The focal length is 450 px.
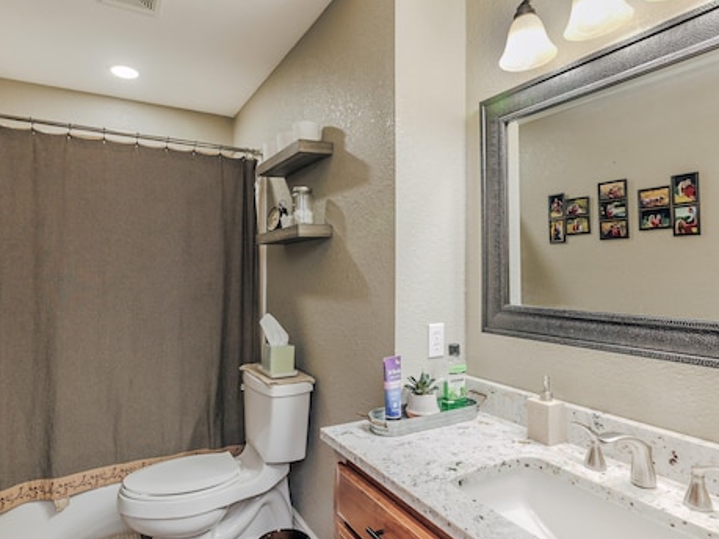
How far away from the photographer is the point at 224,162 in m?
2.51

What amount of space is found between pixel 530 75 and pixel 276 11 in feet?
3.87

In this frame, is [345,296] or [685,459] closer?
[685,459]

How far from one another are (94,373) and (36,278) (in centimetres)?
53

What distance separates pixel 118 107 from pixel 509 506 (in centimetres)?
316

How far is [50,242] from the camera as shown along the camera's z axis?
211cm

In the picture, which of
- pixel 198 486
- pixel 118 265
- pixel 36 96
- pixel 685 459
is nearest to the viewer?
pixel 685 459

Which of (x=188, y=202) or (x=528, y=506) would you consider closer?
(x=528, y=506)

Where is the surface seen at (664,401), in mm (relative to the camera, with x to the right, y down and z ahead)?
(712, 310, 1087)

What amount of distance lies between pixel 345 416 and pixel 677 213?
125 centimetres

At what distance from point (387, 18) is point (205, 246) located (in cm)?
148

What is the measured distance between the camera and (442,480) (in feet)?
3.30

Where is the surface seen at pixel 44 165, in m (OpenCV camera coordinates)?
(-1.51, -0.50, 2.11)

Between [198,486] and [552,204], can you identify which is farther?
[198,486]

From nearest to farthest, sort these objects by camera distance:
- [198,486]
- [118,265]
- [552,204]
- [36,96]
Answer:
[552,204], [198,486], [118,265], [36,96]

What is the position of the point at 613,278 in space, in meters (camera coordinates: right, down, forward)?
(0.66, 0.02, 1.21)

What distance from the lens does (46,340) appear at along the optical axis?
2.09 metres

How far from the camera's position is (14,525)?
6.55 feet

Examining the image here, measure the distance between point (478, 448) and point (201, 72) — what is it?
243 centimetres

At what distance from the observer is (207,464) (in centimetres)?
198

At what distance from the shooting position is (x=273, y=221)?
221 cm

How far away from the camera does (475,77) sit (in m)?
1.62

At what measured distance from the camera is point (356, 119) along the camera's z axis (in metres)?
1.74
